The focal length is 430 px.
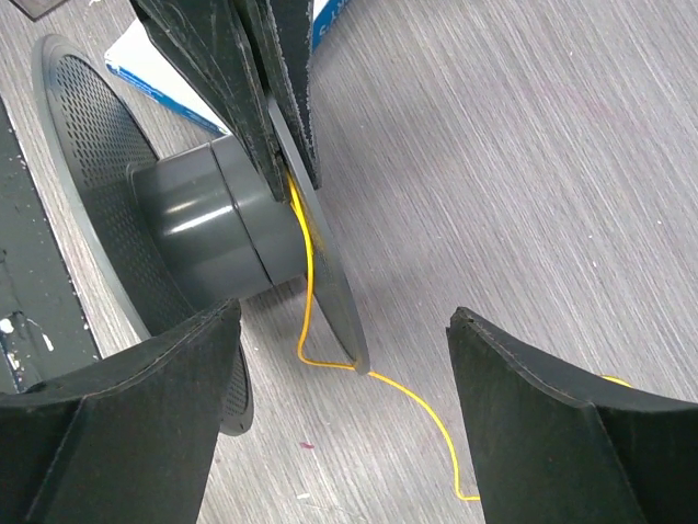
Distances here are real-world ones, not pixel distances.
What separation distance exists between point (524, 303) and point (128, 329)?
11.82 inches

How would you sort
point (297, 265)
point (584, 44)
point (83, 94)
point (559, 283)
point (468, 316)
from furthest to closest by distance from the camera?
point (584, 44), point (559, 283), point (297, 265), point (83, 94), point (468, 316)

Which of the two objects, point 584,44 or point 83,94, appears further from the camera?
point 584,44

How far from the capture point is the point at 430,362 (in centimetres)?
32.1

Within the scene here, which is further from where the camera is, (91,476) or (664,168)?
(664,168)

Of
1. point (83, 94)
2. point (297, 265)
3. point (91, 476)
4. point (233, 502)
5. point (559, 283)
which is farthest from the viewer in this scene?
point (559, 283)

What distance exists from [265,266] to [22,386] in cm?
24.4

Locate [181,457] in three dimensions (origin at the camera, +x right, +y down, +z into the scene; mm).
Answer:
(-40, 46, 101)

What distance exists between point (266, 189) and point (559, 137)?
264 mm

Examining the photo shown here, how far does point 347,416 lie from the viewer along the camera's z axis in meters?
0.316

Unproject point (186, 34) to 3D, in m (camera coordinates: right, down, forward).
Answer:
(-0.041, -0.058, 0.109)

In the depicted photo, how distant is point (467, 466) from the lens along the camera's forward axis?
31.4 centimetres

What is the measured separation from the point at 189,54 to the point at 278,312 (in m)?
0.229

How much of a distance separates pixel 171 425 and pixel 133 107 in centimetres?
31.7

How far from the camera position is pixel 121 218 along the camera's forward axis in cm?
15.7

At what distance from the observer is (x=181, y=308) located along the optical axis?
187mm

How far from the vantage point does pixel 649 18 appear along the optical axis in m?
0.354

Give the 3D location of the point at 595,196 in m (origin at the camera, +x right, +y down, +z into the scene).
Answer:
(0.196, -0.052, 0.337)

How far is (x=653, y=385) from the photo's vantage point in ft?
1.058

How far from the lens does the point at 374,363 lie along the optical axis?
1.050 feet

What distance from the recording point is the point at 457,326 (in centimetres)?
14.0

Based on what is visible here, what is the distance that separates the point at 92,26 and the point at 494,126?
334 mm
